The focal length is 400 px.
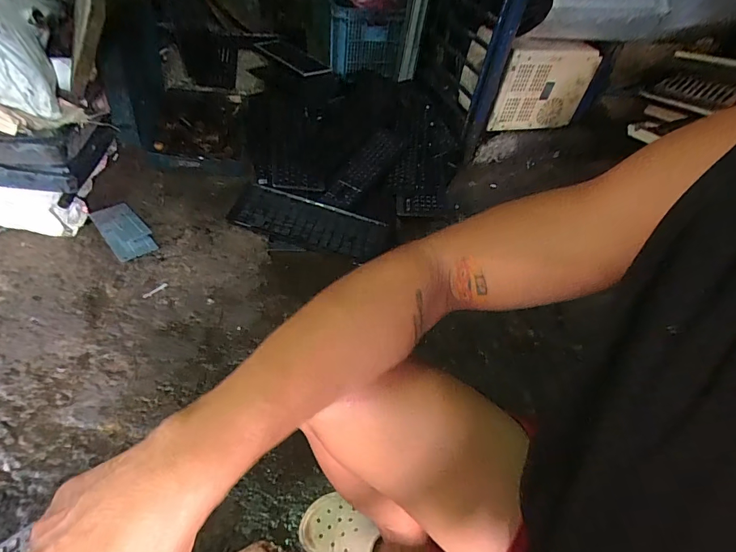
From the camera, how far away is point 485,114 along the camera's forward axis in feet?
4.335

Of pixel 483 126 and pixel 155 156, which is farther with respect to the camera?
pixel 483 126

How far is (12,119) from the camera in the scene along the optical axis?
32.91 inches

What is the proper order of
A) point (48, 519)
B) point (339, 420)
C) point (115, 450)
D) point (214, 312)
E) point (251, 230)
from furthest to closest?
point (251, 230) > point (214, 312) > point (115, 450) > point (339, 420) > point (48, 519)

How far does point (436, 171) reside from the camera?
1318 millimetres

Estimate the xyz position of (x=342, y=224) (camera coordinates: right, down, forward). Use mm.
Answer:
(-71, -145, 1121)

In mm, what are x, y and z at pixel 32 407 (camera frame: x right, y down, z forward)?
(-628, 246, 744)

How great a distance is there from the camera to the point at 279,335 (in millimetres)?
289

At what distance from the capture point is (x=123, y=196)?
117.1 centimetres

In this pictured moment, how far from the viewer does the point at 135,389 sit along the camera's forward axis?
77.8 cm

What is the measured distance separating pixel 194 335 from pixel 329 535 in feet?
1.638

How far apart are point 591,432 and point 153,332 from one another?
867 millimetres

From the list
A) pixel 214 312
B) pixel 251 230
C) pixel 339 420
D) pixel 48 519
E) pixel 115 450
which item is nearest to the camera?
pixel 48 519

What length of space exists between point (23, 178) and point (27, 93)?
0.190m

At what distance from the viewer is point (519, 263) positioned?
274 millimetres

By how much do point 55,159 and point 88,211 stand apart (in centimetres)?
21.9

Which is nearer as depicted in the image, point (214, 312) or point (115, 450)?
point (115, 450)

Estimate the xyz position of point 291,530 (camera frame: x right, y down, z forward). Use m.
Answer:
(-0.125, 0.417, 0.652)

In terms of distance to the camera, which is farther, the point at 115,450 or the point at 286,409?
the point at 115,450

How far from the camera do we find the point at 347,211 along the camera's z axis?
118.9 centimetres

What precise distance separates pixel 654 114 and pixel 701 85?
17.7cm

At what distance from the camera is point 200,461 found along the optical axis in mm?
225

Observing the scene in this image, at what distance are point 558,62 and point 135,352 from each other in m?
1.454
